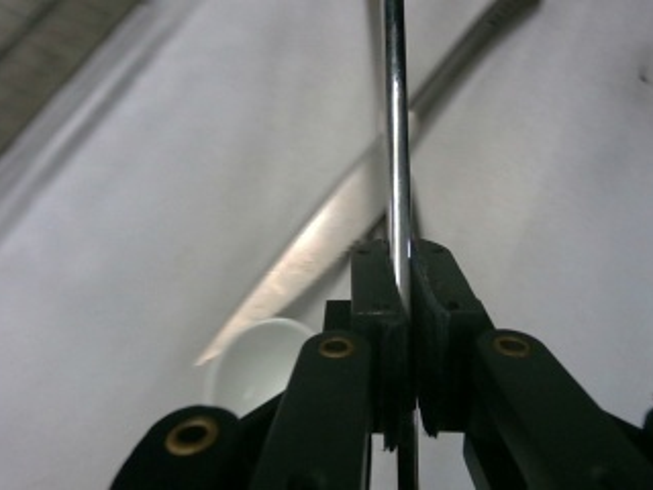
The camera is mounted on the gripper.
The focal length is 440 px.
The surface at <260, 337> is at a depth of 16.5 cm.
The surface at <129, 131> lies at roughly 19.7 cm from the camera.
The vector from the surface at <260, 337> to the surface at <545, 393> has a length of 12.1 cm.
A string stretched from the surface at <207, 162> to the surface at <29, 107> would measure 7.5 cm.
